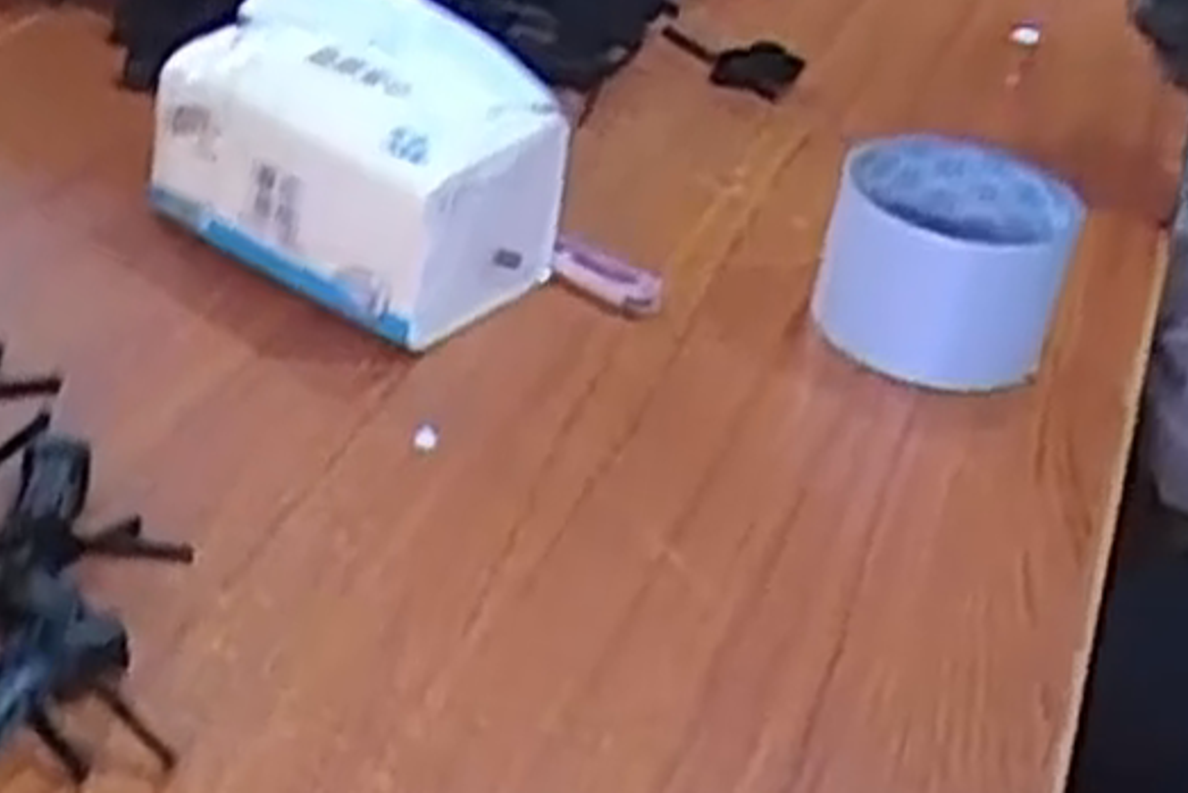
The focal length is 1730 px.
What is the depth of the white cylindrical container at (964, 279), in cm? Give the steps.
Edge pixels: (976, 142), (914, 386)
True span ≈ 9.5 cm
Span in pixels = sqrt((976 - 914)^2 + (386 - 142)^2) = 252 px
Depth = focal length * true span / span in pixels = 1730 * 9.5 / 252 = 65.2 cm
